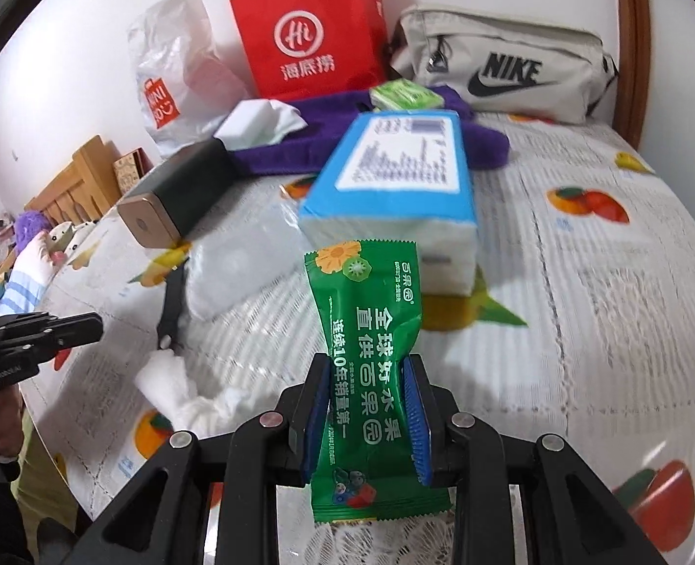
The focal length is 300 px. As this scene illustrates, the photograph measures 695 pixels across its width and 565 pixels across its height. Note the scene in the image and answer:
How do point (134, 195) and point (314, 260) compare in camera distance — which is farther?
point (134, 195)

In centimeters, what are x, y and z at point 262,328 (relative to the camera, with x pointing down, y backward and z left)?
(2.7, -17.4, 5.1)

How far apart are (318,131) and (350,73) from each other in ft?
0.41

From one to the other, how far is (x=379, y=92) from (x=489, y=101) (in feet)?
0.59

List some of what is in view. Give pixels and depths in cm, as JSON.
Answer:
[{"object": "blue tissue pack", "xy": [395, 178], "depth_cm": 14.9}, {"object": "green wet-wipe packet", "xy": [369, 344], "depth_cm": 11.9}, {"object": "fruit-print tablecloth", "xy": [581, 306], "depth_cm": 13.5}, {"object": "purple cloth", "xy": [322, 124], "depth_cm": 40.3}]

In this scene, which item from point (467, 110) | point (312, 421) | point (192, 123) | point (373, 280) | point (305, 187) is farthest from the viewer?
point (192, 123)

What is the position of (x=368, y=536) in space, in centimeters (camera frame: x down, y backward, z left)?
(10.0, -8.8, -0.6)

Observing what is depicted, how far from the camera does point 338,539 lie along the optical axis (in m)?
0.09

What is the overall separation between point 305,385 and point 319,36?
49.2 cm

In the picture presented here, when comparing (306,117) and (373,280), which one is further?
(306,117)

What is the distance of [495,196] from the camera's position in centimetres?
21.8

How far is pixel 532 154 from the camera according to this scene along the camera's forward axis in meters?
0.26

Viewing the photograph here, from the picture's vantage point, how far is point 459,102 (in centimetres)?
30.6

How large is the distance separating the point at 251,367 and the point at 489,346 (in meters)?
0.13

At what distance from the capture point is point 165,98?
0.40 meters

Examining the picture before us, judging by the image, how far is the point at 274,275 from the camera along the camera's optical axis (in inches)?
8.02

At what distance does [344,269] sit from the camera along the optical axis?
131 mm

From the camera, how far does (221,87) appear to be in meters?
0.43
